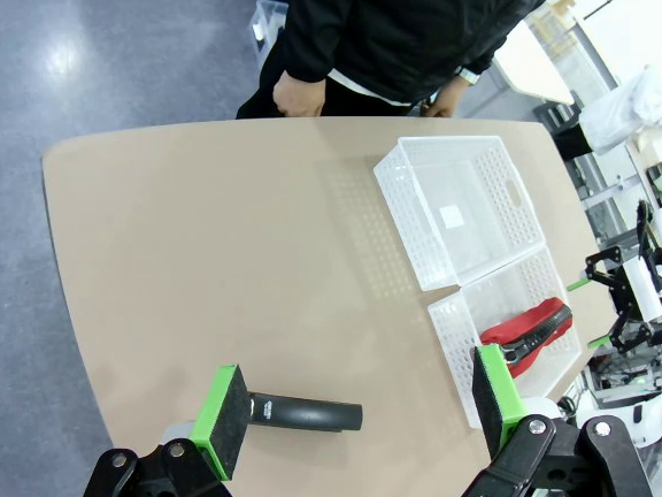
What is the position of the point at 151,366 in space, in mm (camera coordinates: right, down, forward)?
(-170, 112, 359)

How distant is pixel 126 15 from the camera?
146.1 cm

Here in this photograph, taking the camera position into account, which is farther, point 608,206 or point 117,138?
point 608,206

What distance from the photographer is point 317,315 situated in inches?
18.76

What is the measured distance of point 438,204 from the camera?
0.661 metres

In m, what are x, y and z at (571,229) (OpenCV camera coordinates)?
(0.615, -0.048, 0.942)

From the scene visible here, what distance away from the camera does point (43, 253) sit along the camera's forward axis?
1043 mm

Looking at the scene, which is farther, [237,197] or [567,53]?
[567,53]

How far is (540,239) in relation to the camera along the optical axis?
0.684 meters

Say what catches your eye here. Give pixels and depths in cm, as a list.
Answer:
- grey floor (89,46): 132.4 cm

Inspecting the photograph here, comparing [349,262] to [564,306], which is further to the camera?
[564,306]

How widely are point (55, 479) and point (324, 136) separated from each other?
3.731 feet

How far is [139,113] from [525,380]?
4.775 ft

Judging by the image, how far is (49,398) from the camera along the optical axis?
92.8 centimetres

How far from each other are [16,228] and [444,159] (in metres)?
1.195

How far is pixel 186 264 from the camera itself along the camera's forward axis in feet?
1.349

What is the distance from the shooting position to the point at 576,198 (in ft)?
3.399

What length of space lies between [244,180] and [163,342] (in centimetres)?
21.0
